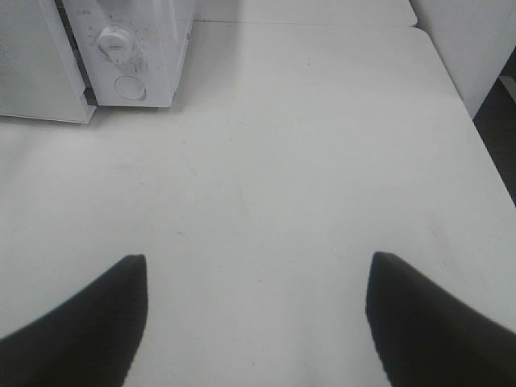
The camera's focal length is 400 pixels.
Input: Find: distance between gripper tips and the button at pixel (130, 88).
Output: Approx. 42.7 cm
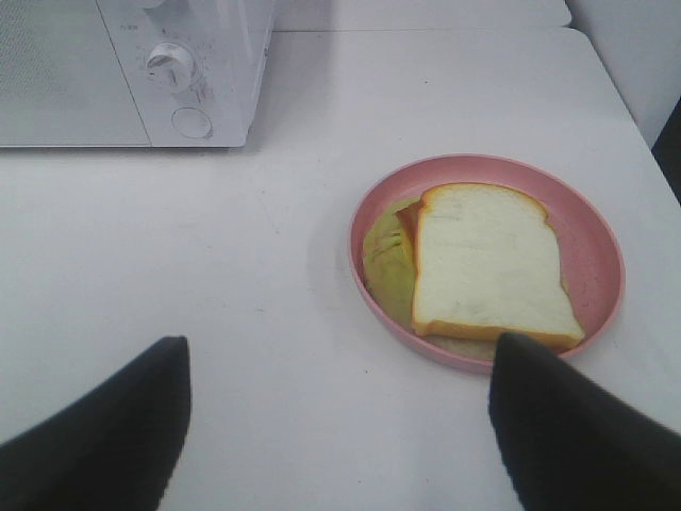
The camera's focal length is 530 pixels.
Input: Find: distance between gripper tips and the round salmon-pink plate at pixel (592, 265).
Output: Approx. 36.5 cm
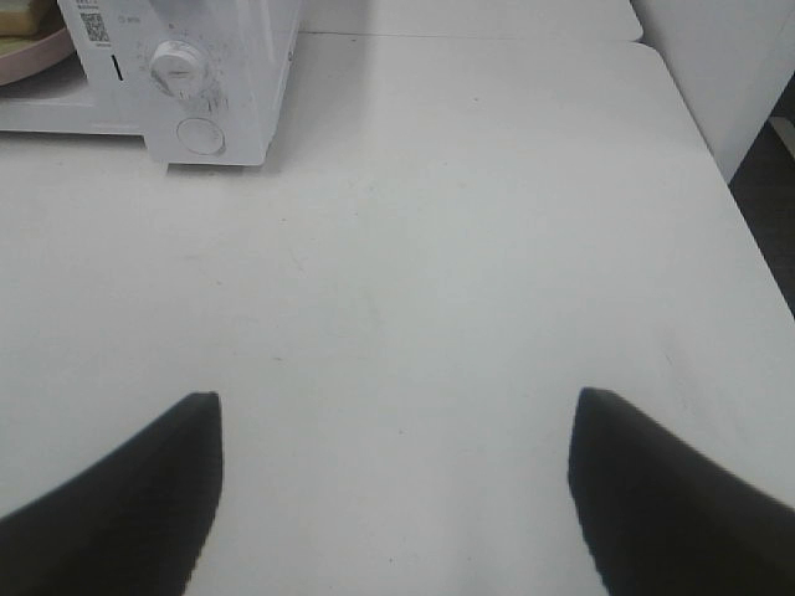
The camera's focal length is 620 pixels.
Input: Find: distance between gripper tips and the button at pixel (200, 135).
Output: Approx. 42.7 cm
